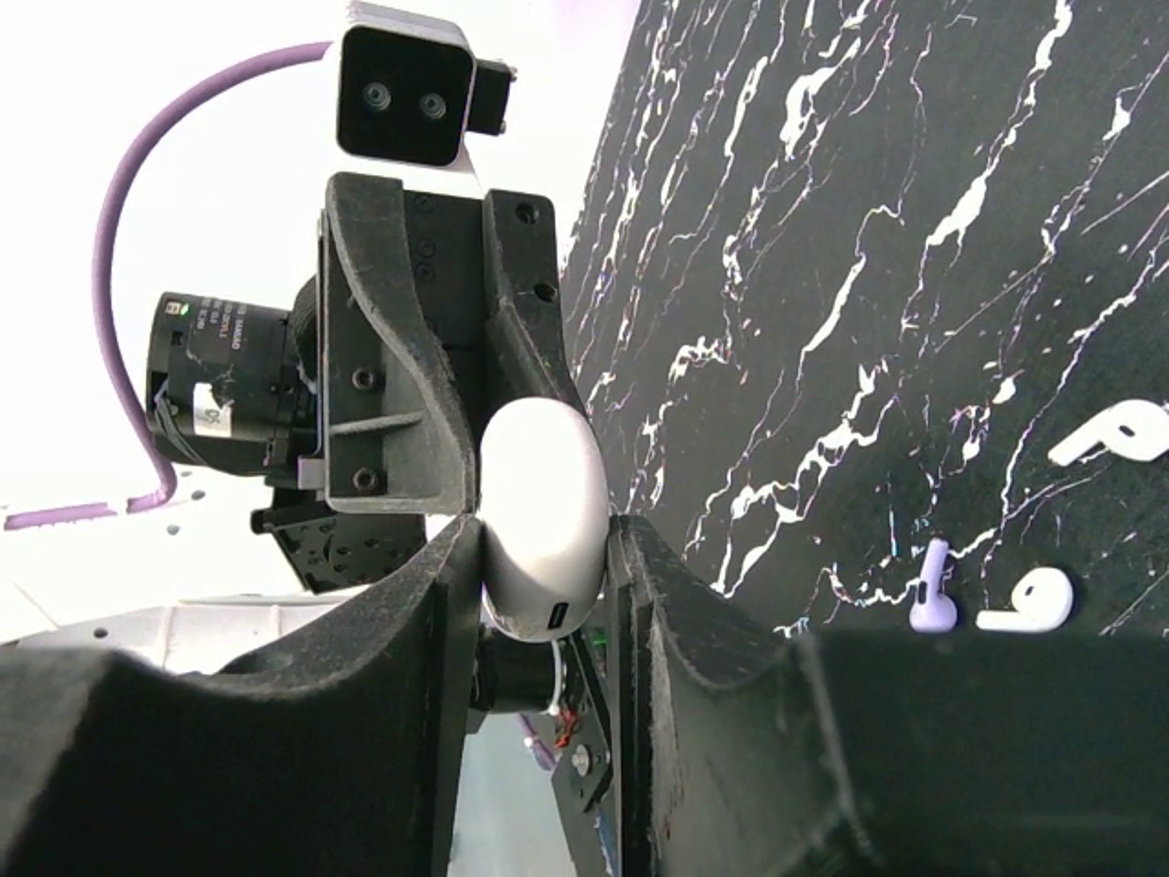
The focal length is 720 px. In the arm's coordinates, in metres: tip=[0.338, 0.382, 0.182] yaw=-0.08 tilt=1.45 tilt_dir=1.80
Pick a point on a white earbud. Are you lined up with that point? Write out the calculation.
White earbud: at (1042, 598)
Spot straight below the gripper: (1050, 574)
Error right in the picture ≈ -0.003 m
Error up in the picture ≈ -0.006 m
Picture right, in the arm's axes = (cos(yaw), sin(yaw)) = (cos(-0.08), sin(-0.08)) = (0.997, -0.080)
Picture up, in the arm's axes = (-sin(yaw), cos(yaw)) = (0.080, 0.997)
Move = error right · picture right + error up · picture up = -0.003 · (0.997, -0.080) + (-0.006) · (0.080, 0.997) = (-0.003, -0.006) m
Goal = tip + move = (0.338, 0.382) + (-0.003, -0.006) = (0.335, 0.376) m
Length of the move = √((-0.003)² + (-0.006)²) = 0.007 m
Lined up (within 0.02 m)? 0.007 < 0.02, so yes
